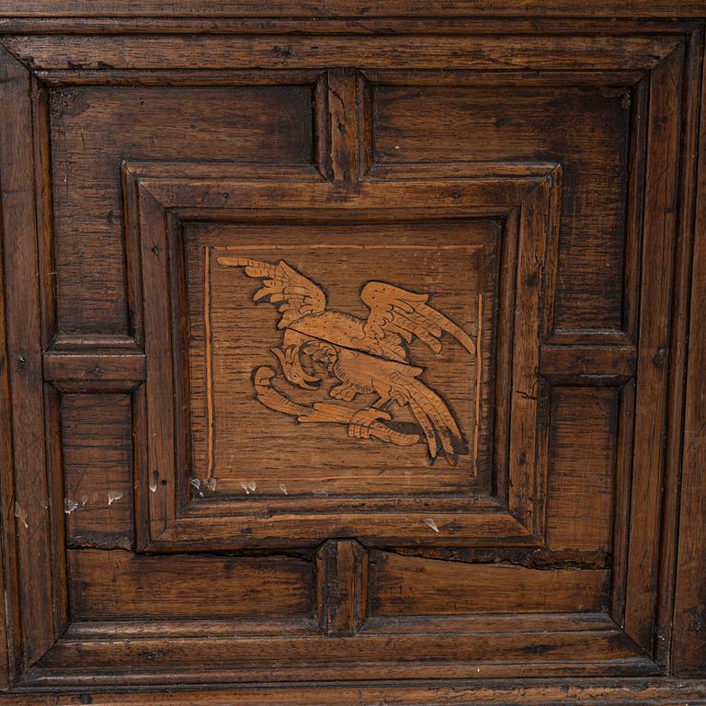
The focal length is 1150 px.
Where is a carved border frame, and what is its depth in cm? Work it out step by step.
Position in the image: (336, 201)
Edge pixels: (145, 385), (542, 323)
Size in the image = √((542 - 145)² + (385 - 323)²) = 402 px
Physical size ≈ 21.2 cm
Distance from the camera = focal length · physical size / size in the image = 1150 · 21.2 / 402 = 60.6 cm
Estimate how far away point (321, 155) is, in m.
0.597
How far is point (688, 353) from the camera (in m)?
0.610
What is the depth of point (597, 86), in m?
0.600
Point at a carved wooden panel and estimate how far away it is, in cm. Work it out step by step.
Position in the image: (347, 357)
Edge pixels: (148, 379), (538, 335)
Size in the image = √((538 - 148)² + (379 - 335)²) = 392 px
Physical size ≈ 21.0 cm
Distance from the camera = focal length · physical size / size in the image = 1150 · 21.0 / 392 = 61.6 cm
